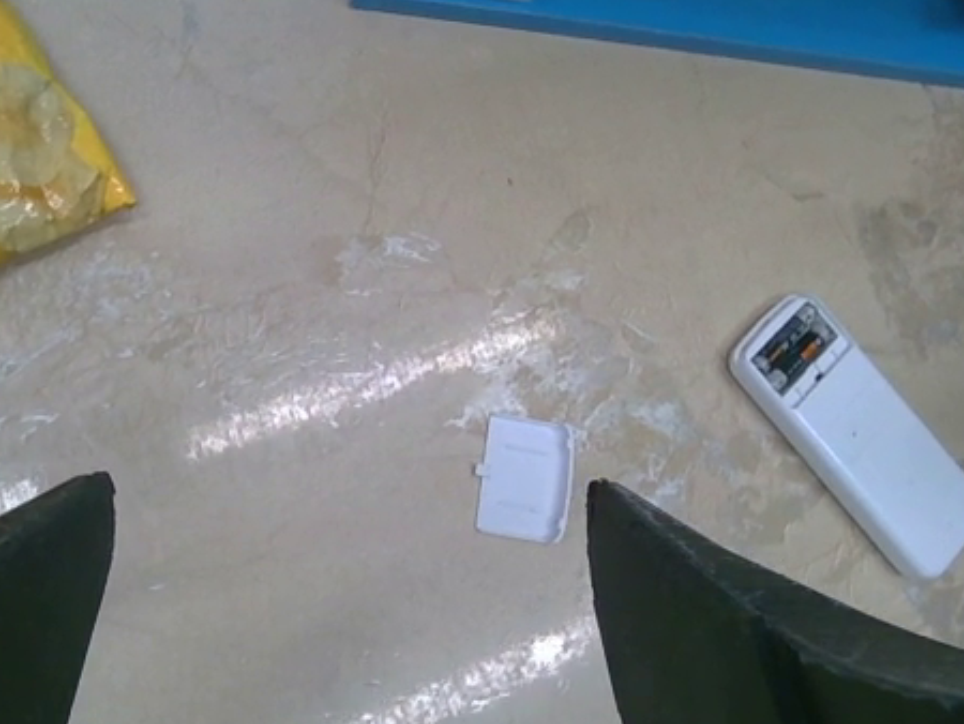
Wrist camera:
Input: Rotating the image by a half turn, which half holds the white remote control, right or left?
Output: left
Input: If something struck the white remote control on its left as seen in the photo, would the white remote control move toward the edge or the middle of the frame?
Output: the edge
